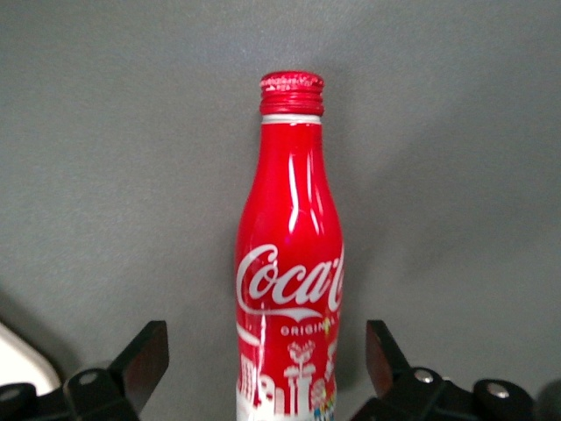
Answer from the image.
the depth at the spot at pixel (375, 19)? It's roughly 0.169 metres from the lens.
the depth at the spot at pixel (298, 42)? It's roughly 0.169 metres from the lens.
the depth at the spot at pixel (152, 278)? It's roughly 0.187 metres from the lens.
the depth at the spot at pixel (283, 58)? It's roughly 0.170 metres from the lens.
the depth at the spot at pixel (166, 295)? It's roughly 0.189 metres from the lens.
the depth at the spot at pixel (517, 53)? It's roughly 0.175 metres from the lens.
